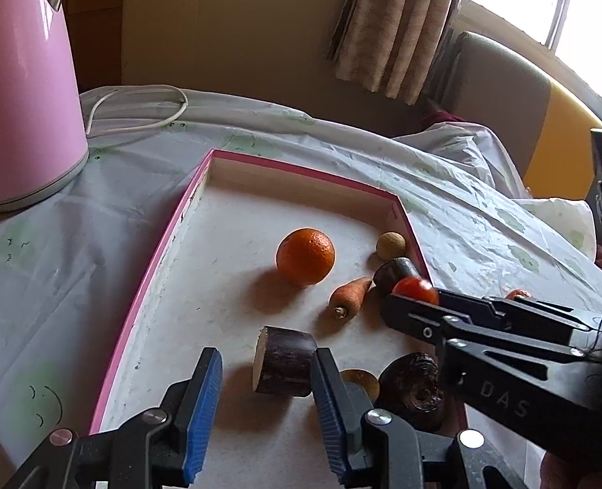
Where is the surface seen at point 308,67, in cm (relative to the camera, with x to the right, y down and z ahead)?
(4.8, -72.6, 116.1)

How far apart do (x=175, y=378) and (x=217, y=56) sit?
1.42 m

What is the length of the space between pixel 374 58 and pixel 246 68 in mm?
572

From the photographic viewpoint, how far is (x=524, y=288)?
1.048 feet

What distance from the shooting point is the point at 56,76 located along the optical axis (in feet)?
0.63

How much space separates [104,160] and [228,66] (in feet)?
3.82

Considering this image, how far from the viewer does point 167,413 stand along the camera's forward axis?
0.231 ft

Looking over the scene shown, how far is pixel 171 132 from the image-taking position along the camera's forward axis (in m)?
0.35

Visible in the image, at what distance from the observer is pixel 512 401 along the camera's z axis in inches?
2.77

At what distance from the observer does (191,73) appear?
127.0 centimetres

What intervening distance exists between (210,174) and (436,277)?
231mm

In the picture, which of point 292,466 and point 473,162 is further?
point 473,162

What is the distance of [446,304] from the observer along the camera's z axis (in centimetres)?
16.8

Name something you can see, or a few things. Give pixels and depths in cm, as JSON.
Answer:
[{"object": "dark cut cylinder", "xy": [284, 368], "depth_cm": 13.8}, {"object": "carrot", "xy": [350, 299], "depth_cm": 19.9}]

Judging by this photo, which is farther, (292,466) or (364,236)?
(364,236)

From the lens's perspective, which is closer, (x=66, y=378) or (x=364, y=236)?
(x=66, y=378)

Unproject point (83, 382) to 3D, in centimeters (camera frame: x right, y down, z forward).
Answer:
(-11.8, 7.5, 13.2)

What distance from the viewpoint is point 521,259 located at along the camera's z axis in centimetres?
36.4
